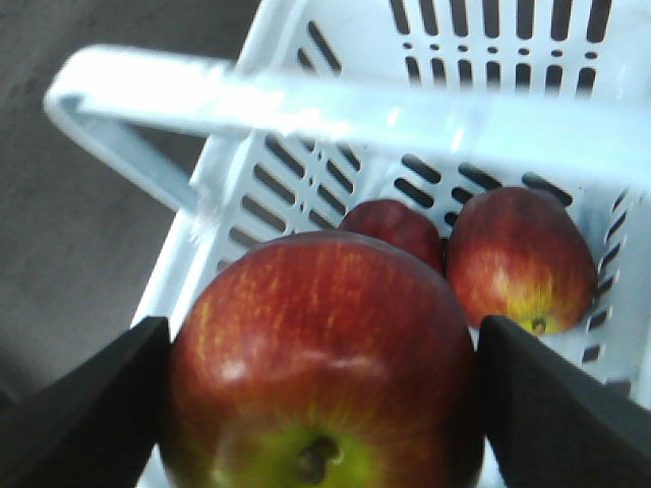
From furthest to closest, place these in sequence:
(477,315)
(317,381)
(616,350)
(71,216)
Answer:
(71,216) → (477,315) → (616,350) → (317,381)

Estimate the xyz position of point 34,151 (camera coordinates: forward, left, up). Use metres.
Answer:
(0.506, 0.291, 0.078)

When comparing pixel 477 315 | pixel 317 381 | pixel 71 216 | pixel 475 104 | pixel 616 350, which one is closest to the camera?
pixel 317 381

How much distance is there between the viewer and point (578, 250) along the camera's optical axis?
10.07 inches

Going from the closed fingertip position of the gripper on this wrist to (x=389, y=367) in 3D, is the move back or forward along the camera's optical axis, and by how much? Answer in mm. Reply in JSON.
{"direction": "back", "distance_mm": 32}

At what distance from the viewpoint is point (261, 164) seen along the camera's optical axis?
25.1 cm

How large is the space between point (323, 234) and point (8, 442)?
0.222 ft

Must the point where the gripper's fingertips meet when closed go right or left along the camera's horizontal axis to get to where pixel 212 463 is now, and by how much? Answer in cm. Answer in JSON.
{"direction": "left", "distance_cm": 1.7}

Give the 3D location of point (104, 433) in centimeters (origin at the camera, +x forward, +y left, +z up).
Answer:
(8.1, 3.6, -3.2)

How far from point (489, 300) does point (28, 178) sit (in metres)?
0.448

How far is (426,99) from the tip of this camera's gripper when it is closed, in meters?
0.070

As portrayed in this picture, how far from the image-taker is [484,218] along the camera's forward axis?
275 millimetres

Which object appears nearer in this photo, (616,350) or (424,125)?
(424,125)

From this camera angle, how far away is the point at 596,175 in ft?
0.388

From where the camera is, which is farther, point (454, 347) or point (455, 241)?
point (455, 241)

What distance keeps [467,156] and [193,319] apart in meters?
0.077

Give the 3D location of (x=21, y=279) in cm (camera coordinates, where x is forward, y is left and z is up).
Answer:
(44.9, 26.9, -4.3)

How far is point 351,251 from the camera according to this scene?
10.4 cm

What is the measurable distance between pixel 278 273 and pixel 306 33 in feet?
0.648

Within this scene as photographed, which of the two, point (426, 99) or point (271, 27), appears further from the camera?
point (271, 27)

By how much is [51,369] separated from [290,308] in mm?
393

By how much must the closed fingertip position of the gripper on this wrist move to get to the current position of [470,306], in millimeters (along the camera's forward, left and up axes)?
(143, -73, -9)

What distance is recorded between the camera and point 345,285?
0.095 m

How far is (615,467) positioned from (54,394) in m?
0.081

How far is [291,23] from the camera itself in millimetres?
255

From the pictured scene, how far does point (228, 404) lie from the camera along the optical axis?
0.288ft

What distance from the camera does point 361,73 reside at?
0.305 metres
